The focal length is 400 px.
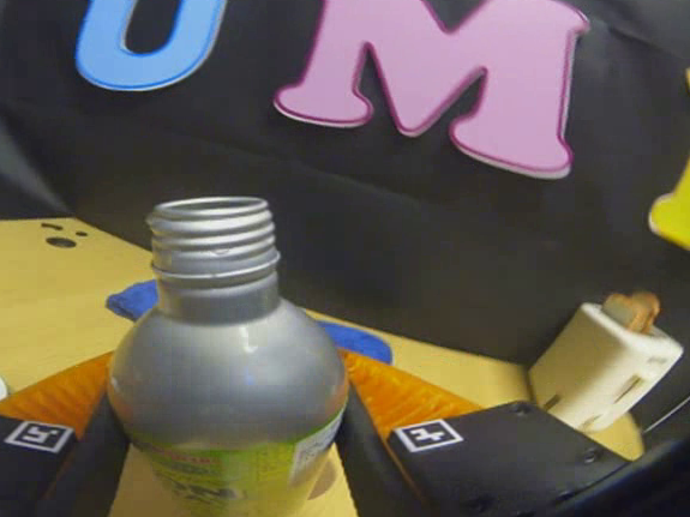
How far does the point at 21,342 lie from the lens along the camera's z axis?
9.31 inches

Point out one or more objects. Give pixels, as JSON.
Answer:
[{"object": "white box", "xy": [603, 361]}, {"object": "water bottle", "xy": [225, 377]}]

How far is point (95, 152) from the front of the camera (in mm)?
553

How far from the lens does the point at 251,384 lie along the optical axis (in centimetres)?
8.5

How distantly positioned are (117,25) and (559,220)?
73.4 cm

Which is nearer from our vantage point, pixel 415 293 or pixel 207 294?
pixel 207 294

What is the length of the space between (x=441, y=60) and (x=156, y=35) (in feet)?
1.396

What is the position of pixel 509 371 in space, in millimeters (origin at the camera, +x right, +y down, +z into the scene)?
(259, 185, 534)

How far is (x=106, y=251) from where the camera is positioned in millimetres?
515

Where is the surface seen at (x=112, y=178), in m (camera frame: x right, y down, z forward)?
(-0.380, -0.155, 0.561)

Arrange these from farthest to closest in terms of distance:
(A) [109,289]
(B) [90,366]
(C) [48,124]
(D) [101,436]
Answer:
(C) [48,124] → (A) [109,289] → (B) [90,366] → (D) [101,436]

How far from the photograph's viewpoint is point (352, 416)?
0.108 metres

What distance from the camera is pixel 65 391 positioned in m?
0.089

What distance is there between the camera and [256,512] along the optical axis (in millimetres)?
108

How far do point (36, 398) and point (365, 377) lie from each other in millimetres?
103

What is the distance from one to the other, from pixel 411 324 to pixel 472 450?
1.463ft

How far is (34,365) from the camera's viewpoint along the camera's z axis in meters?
0.220

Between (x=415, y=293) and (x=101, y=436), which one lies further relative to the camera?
(x=415, y=293)
